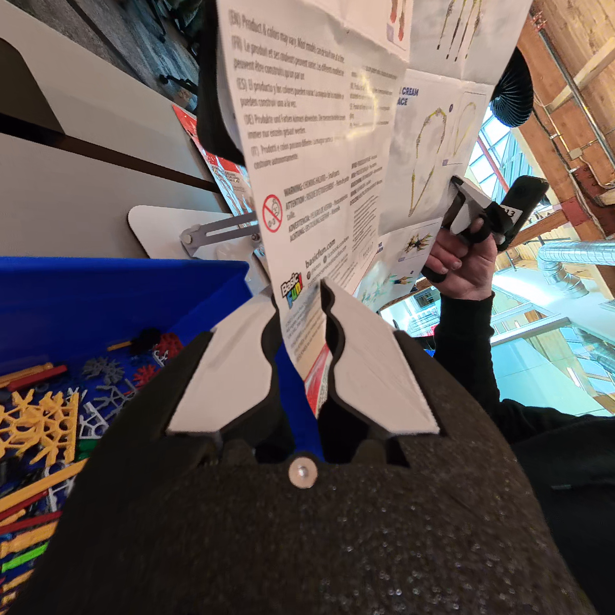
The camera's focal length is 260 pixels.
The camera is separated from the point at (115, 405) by 0.17 metres.
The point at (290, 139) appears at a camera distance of 0.10 metres.
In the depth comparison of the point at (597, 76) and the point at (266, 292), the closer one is the point at (266, 292).
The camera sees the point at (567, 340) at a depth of 3.55 metres.
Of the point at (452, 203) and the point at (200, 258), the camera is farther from the point at (452, 203).
